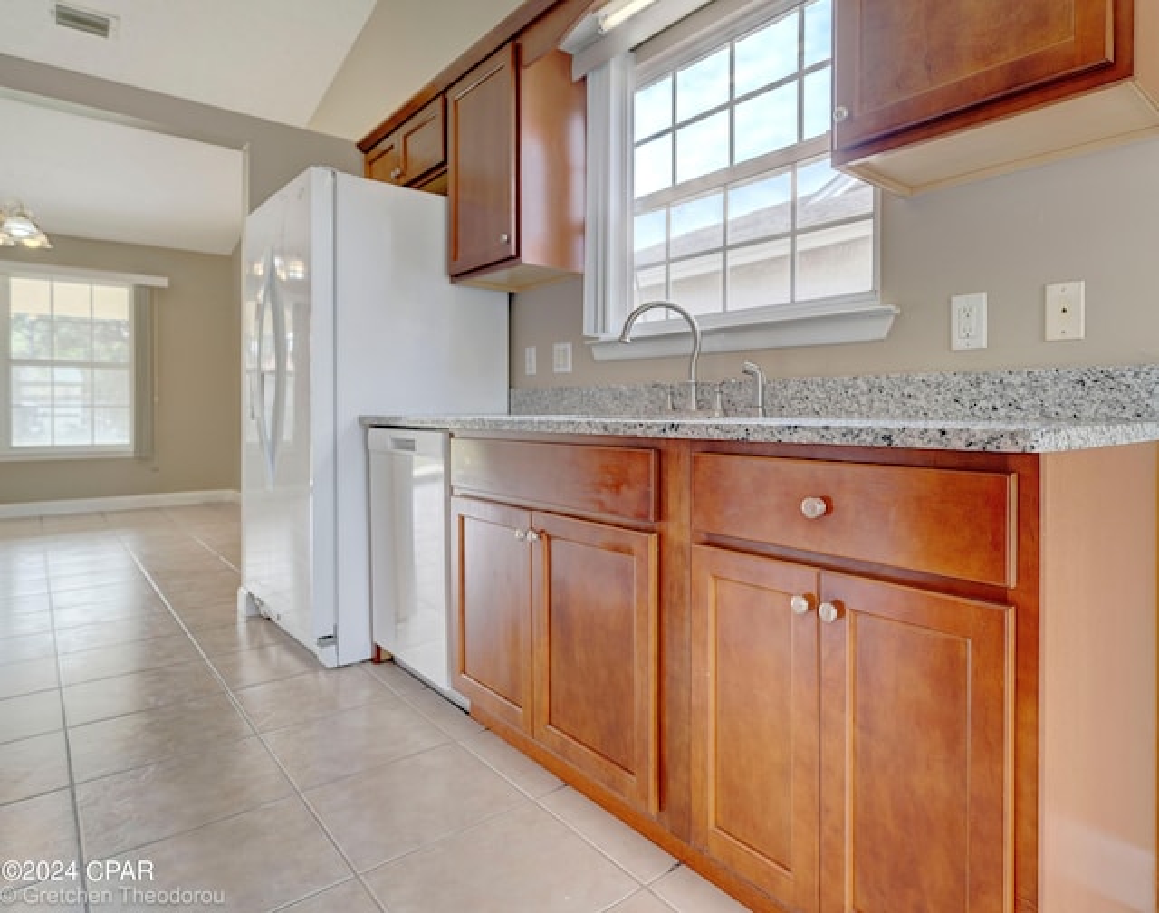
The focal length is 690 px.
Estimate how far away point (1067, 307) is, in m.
1.33
